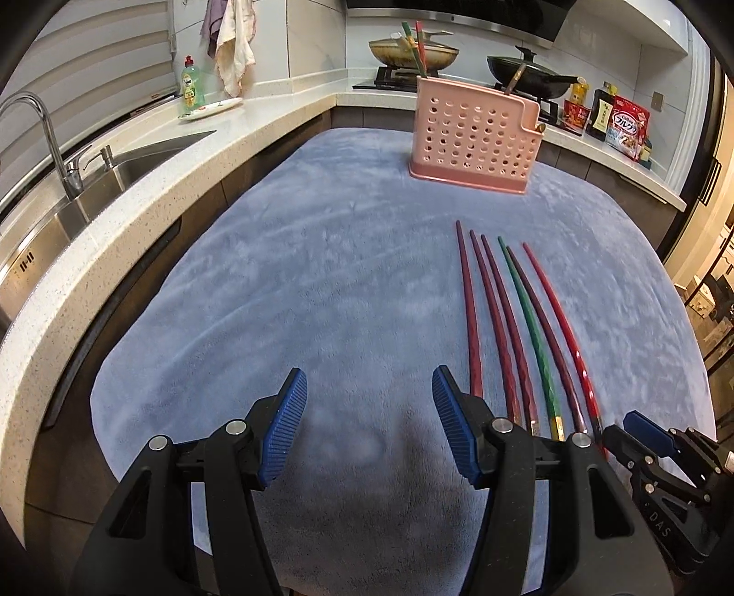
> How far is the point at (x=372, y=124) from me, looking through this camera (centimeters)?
About 70.0 cm from the camera.
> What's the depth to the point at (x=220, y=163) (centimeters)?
Estimated at 31.9 cm.
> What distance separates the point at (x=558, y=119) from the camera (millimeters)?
About 709 mm.
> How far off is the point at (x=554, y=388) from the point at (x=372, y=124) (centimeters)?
Approximately 78.3 cm.
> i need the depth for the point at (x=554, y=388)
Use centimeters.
Depth: 16.8 cm.
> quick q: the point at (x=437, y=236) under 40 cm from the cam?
Yes.
